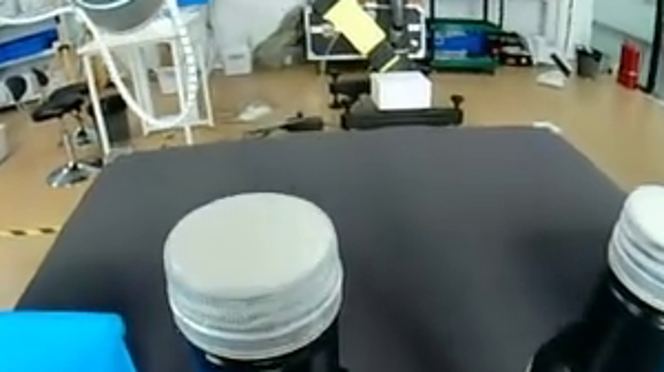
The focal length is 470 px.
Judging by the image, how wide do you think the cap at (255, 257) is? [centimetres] I'd say 3.6 centimetres.
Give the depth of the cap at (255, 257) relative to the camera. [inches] The depth is 3.8 inches.
